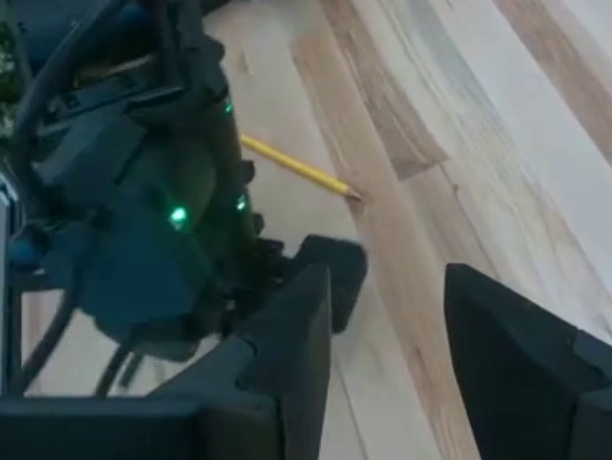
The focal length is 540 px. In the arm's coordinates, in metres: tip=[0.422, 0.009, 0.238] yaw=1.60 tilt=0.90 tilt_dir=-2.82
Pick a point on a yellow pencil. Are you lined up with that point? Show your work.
Yellow pencil: at (258, 146)
Going straight down, the gripper lands at: (499, 407)
Error right in the picture ≈ -0.173 m
Error up in the picture ≈ 0.216 m
Picture right, in the arm's axes = (cos(yaw), sin(yaw)) = (cos(1.60), sin(1.60)) = (-0.029, 1.000)
Picture up, in the arm's axes = (-sin(yaw), cos(yaw)) = (-1.000, -0.029)
Move = error right × picture right + error up × picture up = -0.173 × (-0.029, 1.000) + 0.216 × (-1.000, -0.029) = (-0.211, -0.179) m
Goal = tip + move = (0.422, 0.009) + (-0.211, -0.179) = (0.211, -0.170) m
Distance to move = √((-0.211)² + (-0.179)²) = 0.277 m
Lined up (within 0.02 m)? 0.277 ≥ 0.02, so no
